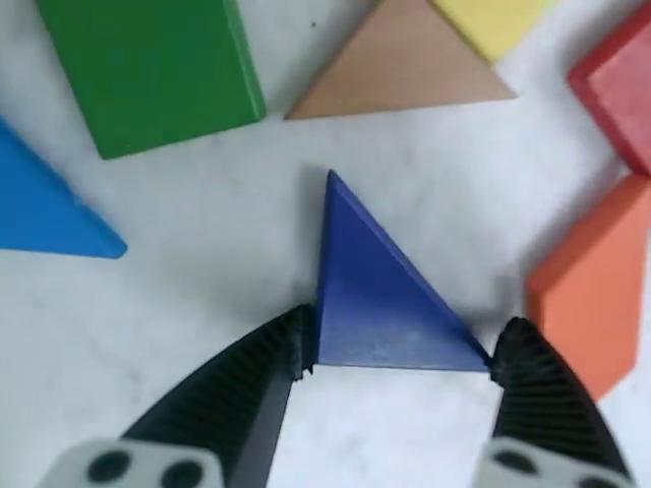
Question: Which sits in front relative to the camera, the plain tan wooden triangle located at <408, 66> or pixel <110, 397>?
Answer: The plain tan wooden triangle located at <408, 66>

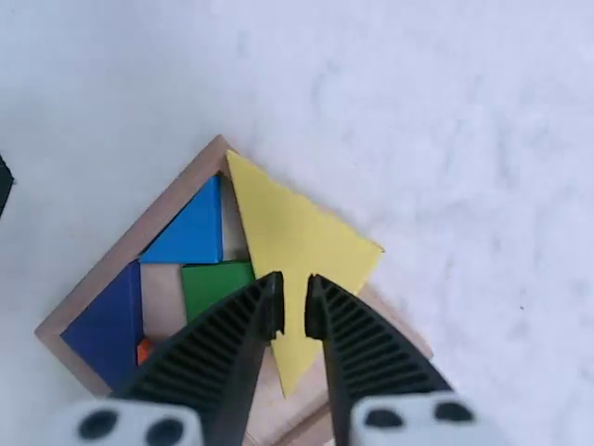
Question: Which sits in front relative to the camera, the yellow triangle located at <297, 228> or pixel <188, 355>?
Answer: Pixel <188, 355>

